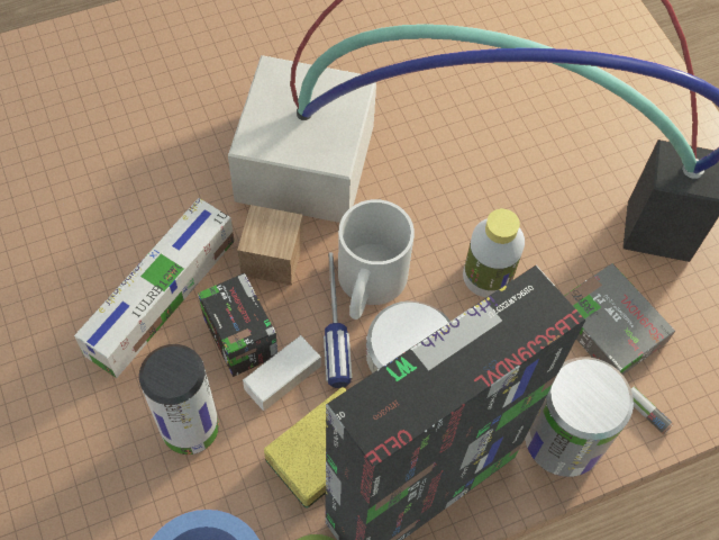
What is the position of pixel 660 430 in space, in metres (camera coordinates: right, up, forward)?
(0.279, -0.149, 0.956)

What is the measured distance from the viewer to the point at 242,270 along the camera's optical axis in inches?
40.11

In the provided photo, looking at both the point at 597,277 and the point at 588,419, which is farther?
the point at 597,277

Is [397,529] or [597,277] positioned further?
[597,277]

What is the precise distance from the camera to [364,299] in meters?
0.993

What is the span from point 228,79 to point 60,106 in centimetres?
18.4

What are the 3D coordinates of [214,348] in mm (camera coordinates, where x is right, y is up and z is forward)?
(-140, -75, 990)

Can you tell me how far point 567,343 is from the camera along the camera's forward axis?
0.710m

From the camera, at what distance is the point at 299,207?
1050 millimetres

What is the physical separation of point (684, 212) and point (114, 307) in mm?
543

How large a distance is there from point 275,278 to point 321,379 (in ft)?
0.374

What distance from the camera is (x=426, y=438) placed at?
66.2 centimetres

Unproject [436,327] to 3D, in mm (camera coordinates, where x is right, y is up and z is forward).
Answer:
(72, -54, 969)

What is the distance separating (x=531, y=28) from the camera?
1.193 meters

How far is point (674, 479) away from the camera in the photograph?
1.808 meters

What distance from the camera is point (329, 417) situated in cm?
66.7

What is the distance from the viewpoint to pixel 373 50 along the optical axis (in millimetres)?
1171

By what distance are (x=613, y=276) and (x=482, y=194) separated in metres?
0.165

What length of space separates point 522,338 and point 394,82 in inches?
21.13

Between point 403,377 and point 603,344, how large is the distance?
0.369 m
